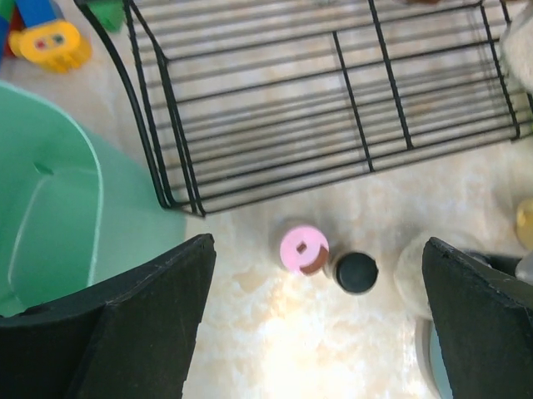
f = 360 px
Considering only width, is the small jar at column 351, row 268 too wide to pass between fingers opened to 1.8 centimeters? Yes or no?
yes

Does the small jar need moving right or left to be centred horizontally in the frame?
left

